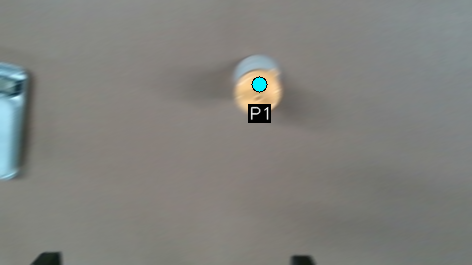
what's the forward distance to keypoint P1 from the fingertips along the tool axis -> 30.8 centimetres
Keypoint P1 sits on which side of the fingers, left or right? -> right
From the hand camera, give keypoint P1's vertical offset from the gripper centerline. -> up 6.9 centimetres
